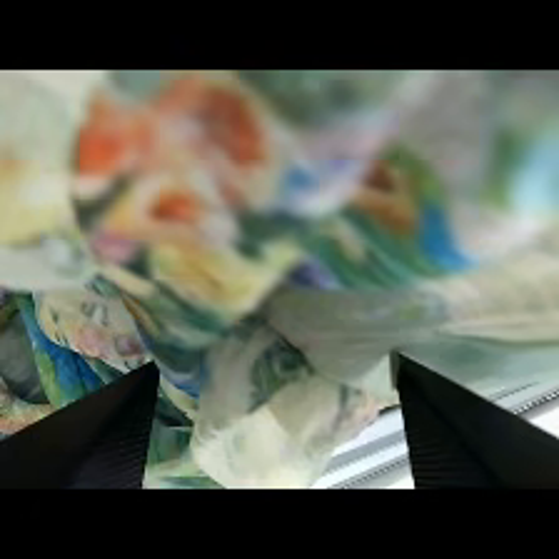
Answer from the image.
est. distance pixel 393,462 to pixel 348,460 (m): 0.036
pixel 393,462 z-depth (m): 0.392
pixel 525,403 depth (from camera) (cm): 45.9
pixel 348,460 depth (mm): 376
